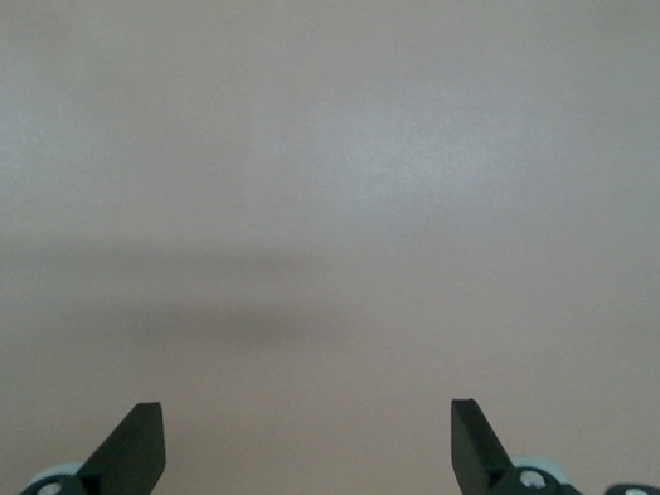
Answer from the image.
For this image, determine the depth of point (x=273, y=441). 64.8 cm
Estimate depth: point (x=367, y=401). 64.2 cm
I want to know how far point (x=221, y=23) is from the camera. 59.0 cm
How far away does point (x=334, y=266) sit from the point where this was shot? 62.3 cm
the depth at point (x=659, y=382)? 63.9 cm
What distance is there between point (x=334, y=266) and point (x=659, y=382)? 46.0 cm
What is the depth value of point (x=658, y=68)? 59.3 cm
